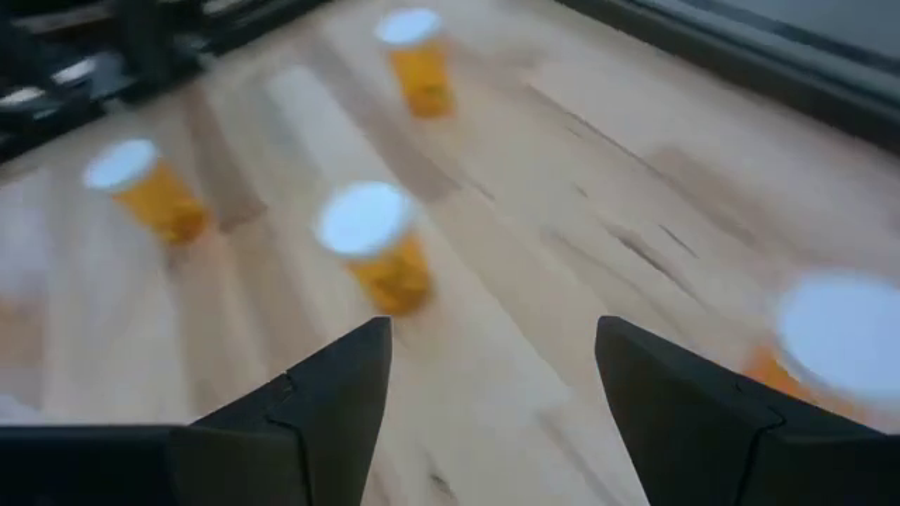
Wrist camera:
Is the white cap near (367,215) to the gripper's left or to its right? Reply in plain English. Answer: Left, no doubt.
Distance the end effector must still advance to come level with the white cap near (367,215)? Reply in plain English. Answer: About 0.116 meters along the axis.
